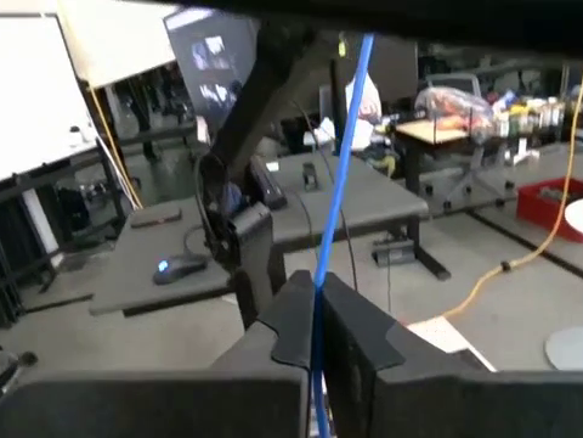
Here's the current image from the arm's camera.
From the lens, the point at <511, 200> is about 122.4 in away.
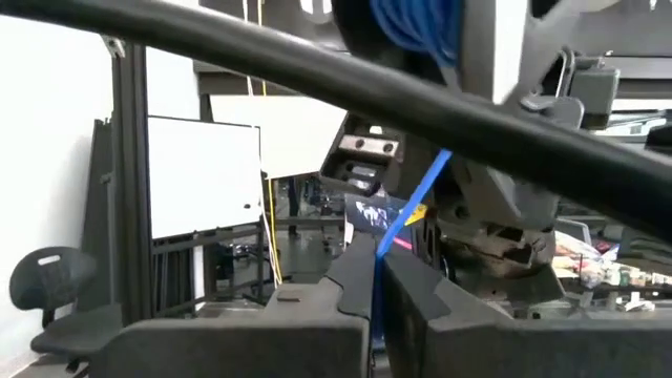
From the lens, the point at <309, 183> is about 144.1 in away.
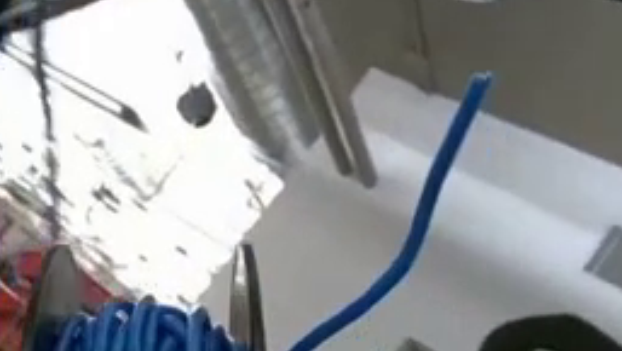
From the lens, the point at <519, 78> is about 144.4 in away.
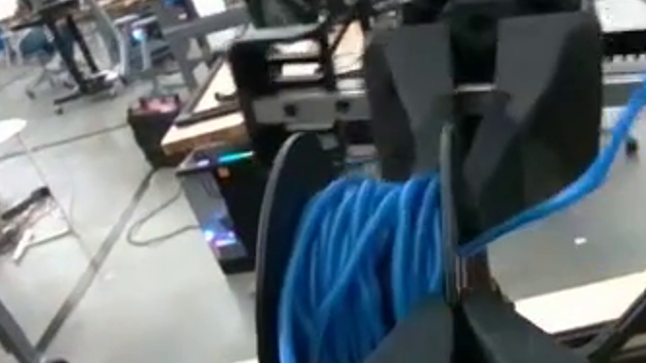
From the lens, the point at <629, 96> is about 7.6 in away.
